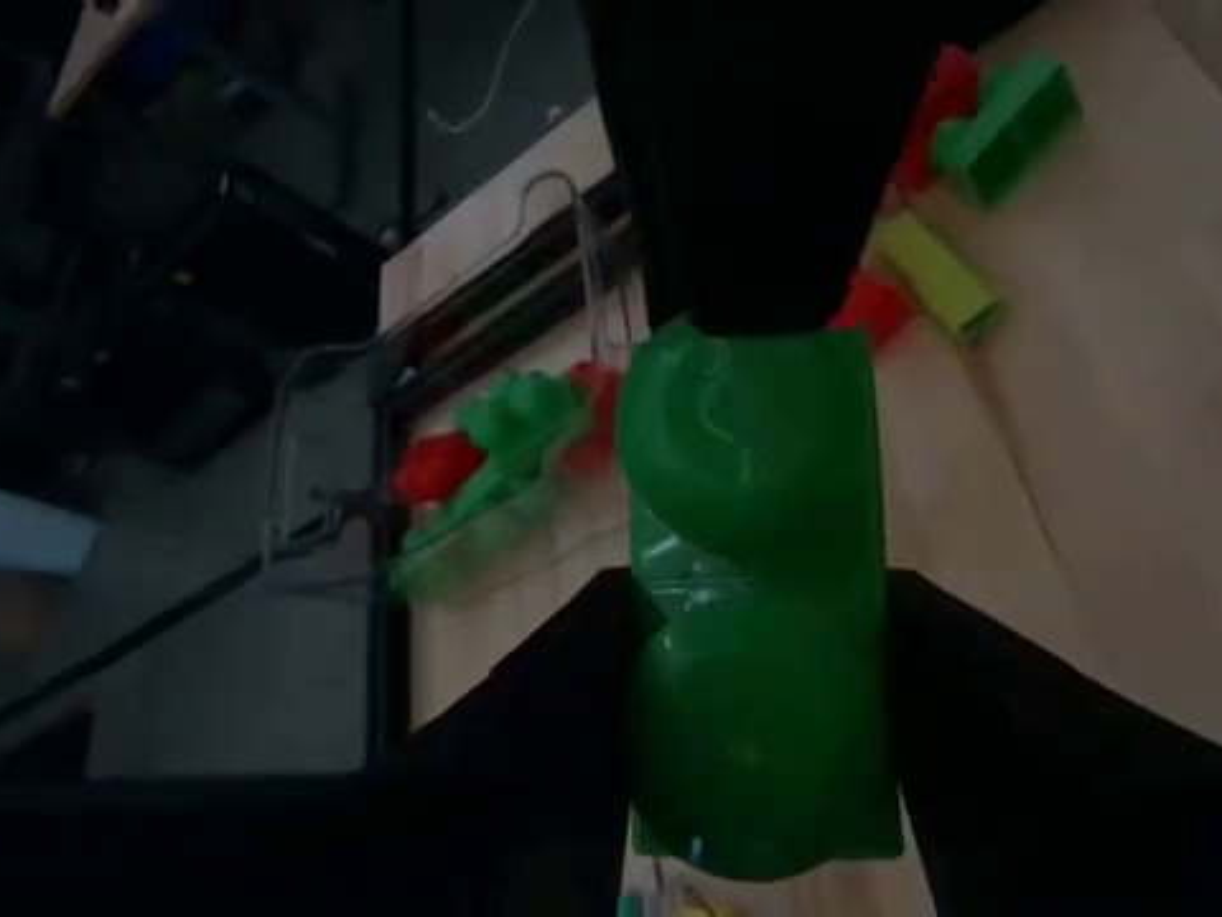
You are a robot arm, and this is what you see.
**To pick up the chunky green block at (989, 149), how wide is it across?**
Somewhere near 4 cm.

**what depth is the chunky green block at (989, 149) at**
Its depth is about 38 cm.

